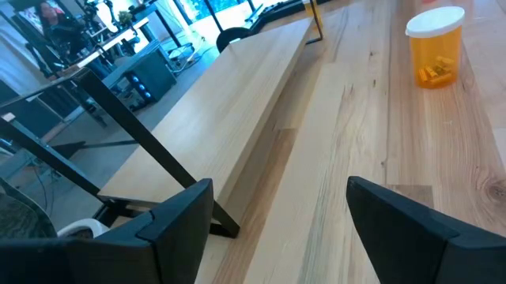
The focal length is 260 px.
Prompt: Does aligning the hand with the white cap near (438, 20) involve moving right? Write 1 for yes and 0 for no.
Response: 1

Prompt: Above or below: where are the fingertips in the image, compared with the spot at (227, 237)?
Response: The fingertips appear above the spot at (227, 237) in the image.

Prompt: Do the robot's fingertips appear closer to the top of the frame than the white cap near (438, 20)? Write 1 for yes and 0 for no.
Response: 0.

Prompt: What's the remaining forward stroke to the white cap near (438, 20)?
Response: It's 159 millimetres.

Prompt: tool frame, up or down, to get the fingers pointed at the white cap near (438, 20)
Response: The gripper should go up.

